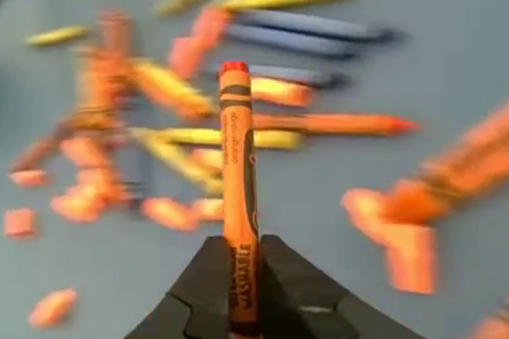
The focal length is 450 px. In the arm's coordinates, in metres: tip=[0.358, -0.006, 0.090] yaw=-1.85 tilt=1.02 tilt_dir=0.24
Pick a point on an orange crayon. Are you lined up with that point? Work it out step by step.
Orange crayon: at (238, 215)
Going straight down, the gripper lands at: (372, 316)
Offset right in the image ≈ 0.007 m (measured parallel to the ground, though from here the point appears left of the landing spot)
Offset up in the image ≈ 0.006 m
Image right, in the arm's axes = (cos(yaw), sin(yaw)) = (cos(-1.85), sin(-1.85)) = (-0.276, -0.961)
Image up, in the arm's axes = (-sin(yaw), cos(yaw)) = (0.961, -0.276)
Move = offset right × image right + offset up × image up = 0.007 × (-0.276, -0.961) + 0.006 × (0.961, -0.276) = (0.004, -0.008) m
Target = tip + move = (0.358, -0.006) + (0.004, -0.008) = (0.362, -0.014) m
Distance to move = √(0.004² + (-0.008)²) = 0.009 m
Lined up (within 0.02 m)? 0.009 < 0.02, so yes
